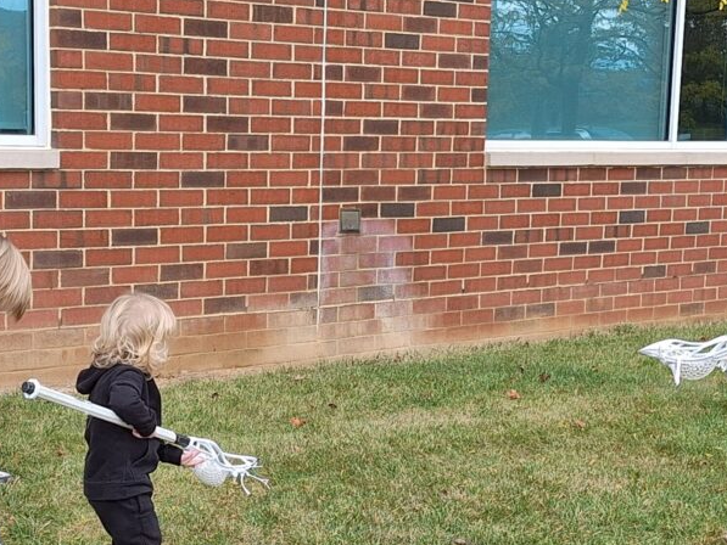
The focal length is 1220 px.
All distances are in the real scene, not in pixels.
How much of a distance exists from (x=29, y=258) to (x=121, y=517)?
3.37 meters

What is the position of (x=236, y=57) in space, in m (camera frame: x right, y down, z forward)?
(-0.76, -1.29, 7.36)

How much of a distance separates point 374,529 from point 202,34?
3.59 meters

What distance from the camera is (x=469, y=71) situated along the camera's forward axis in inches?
330

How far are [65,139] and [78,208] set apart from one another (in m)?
0.40

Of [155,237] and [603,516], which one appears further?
[155,237]

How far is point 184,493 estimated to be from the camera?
5.13m

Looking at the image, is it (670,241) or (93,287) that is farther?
(670,241)

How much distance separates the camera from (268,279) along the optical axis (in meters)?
7.71

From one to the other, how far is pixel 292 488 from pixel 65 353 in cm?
234

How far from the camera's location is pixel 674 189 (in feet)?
31.1

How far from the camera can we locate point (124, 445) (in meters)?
3.68

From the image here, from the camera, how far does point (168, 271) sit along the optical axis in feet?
23.9

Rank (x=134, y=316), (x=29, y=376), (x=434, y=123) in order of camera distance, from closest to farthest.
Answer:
(x=134, y=316)
(x=29, y=376)
(x=434, y=123)

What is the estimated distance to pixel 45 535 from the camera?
453 cm

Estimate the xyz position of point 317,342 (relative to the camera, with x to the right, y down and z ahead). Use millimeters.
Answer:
(-304, 460, 7986)

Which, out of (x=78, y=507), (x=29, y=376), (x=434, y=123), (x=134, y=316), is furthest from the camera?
(x=434, y=123)

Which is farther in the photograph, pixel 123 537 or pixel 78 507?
pixel 78 507

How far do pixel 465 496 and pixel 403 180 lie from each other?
131 inches

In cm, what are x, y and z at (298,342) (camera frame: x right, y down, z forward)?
(-42, 46, 791)

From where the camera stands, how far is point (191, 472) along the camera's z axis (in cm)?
541

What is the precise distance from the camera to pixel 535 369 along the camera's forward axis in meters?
7.77

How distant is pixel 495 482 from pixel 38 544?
6.69ft
